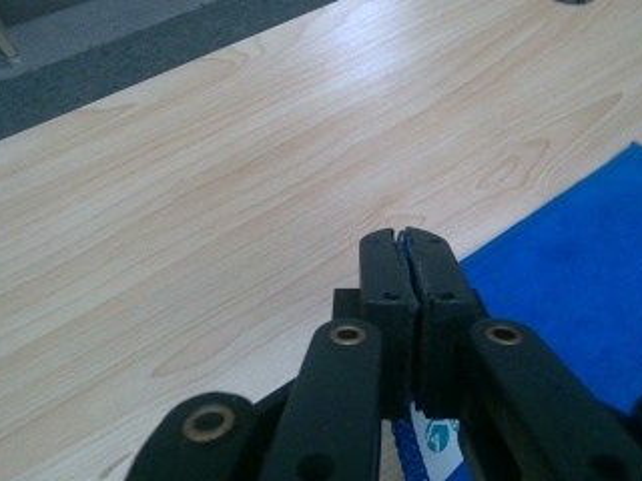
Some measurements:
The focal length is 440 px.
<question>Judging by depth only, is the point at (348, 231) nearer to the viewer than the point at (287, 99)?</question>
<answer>Yes.</answer>
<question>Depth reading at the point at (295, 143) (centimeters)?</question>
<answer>~26.7 cm.</answer>
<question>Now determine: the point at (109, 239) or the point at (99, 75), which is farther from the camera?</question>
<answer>The point at (99, 75).</answer>
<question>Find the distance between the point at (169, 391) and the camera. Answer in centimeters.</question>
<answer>~20.2 cm.</answer>
